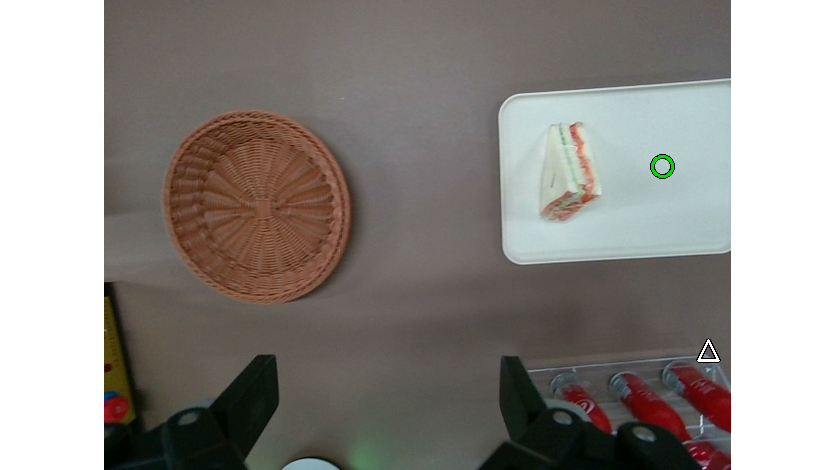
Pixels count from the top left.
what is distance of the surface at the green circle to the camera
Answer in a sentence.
The distance between the lens and the surface at the green circle is 58.8 centimetres.
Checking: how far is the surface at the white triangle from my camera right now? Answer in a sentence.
Looking through the camera, the surface at the white triangle is about 63.2 centimetres away.
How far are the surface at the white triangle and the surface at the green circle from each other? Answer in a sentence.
As the crow flies, the surface at the white triangle to the surface at the green circle is 31.9 centimetres.
